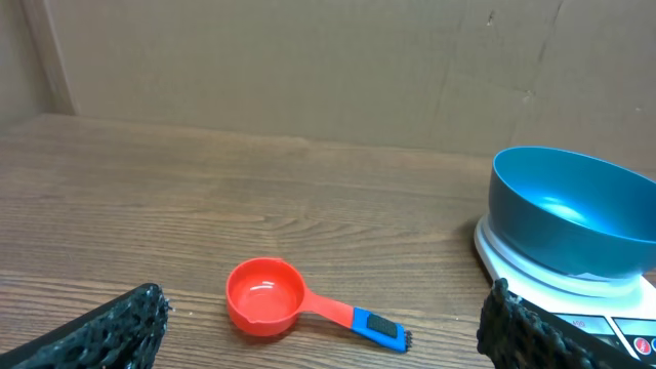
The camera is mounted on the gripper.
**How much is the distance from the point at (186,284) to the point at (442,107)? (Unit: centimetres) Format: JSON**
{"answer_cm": 48.9}

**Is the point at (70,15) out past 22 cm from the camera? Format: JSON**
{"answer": true}

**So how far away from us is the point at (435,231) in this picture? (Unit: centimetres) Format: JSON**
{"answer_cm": 40.3}

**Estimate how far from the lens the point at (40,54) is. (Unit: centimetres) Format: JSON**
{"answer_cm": 56.2}

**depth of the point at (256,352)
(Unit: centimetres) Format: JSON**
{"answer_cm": 25.3}

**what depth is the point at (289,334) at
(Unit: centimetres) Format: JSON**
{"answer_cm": 26.8}

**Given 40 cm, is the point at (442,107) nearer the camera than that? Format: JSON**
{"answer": false}

